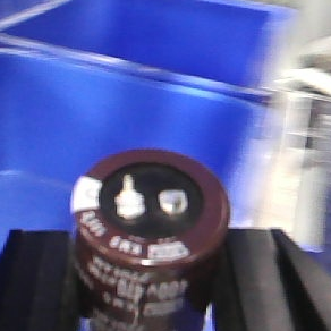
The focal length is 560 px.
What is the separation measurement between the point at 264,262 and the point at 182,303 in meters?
0.016

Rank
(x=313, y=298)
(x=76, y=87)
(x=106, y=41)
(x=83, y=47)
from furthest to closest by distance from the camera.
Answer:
(x=106, y=41) > (x=83, y=47) > (x=76, y=87) > (x=313, y=298)

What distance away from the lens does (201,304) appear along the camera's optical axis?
0.356ft

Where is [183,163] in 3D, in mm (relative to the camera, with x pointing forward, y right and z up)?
(110, 3, 0)

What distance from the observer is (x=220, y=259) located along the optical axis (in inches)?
4.01

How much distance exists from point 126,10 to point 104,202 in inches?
36.94

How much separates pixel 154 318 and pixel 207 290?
11 millimetres

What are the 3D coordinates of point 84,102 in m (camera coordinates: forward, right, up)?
(0.618, -0.089, 0.070)

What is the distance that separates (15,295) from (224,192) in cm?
4.5

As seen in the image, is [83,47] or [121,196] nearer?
[121,196]

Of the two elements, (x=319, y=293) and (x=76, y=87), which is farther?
(x=76, y=87)

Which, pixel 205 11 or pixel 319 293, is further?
pixel 205 11

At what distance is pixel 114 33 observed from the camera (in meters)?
1.021

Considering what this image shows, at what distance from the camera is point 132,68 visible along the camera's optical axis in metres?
0.623

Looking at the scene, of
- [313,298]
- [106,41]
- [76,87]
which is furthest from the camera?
[106,41]

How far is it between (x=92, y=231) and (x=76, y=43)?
0.839 metres

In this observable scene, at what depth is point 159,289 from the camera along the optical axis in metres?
0.095

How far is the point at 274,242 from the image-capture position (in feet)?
0.342

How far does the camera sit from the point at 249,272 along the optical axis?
9.6 centimetres

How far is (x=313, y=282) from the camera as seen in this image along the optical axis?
90mm

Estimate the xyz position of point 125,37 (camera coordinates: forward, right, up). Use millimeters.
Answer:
(1058, -76, 243)

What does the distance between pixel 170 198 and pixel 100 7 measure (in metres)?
0.854

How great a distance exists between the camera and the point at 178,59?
42.02 inches
